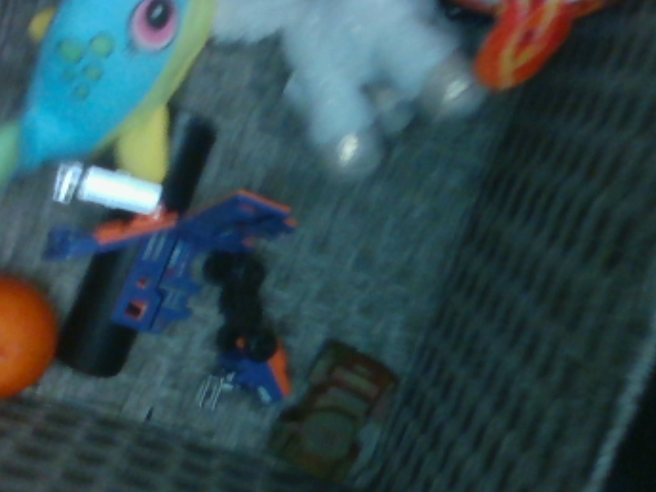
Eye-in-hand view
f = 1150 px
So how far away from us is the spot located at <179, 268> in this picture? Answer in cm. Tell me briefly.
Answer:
The spot located at <179, 268> sits about 62.1 cm away.
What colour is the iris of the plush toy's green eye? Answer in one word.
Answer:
Pink
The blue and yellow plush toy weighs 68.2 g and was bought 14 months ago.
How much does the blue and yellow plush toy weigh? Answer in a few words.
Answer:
68.2 g
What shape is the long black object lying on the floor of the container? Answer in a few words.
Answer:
A long cylinder
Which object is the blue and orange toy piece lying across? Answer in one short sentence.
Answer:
It is lying across the black cylindrical object.
